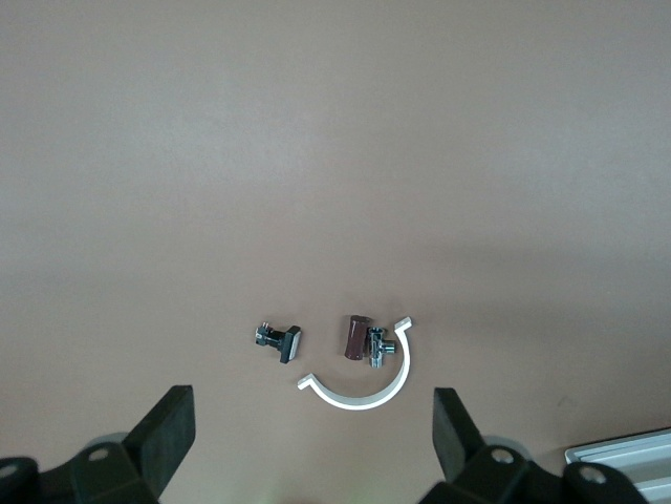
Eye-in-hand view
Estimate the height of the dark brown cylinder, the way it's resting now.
2.6 centimeters
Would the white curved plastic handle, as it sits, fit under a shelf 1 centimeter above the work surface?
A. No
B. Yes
A.
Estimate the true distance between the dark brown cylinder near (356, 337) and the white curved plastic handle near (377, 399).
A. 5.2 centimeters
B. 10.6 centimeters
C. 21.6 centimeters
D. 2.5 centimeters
B.
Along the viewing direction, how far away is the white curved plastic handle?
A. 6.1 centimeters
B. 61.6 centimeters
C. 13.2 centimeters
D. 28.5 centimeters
B.
